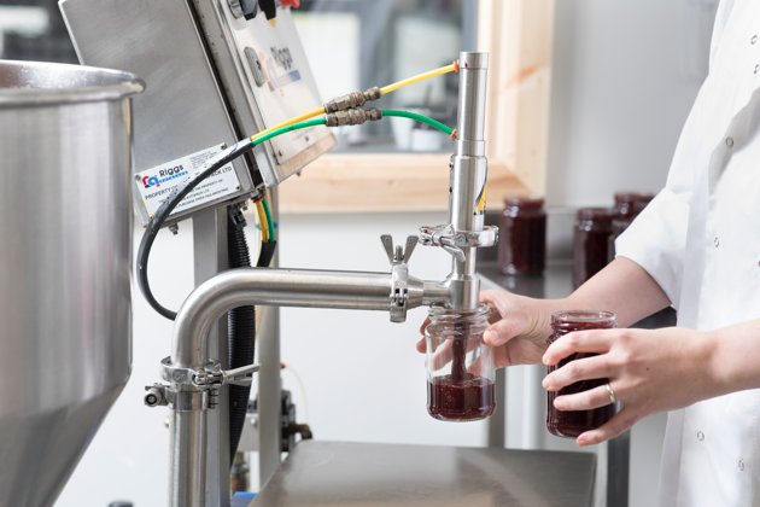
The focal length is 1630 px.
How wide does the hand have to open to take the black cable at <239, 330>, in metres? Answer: Around 0.03 m, I'd say.
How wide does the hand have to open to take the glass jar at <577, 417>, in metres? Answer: Around 0.06 m, I'd say.
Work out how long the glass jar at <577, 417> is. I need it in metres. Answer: Estimated 0.13 m.
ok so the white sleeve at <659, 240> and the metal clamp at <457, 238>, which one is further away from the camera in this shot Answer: The white sleeve, I'd say.
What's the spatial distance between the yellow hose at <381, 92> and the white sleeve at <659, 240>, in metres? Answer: About 0.56 m.
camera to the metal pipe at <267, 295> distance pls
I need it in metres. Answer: Around 1.60 m.
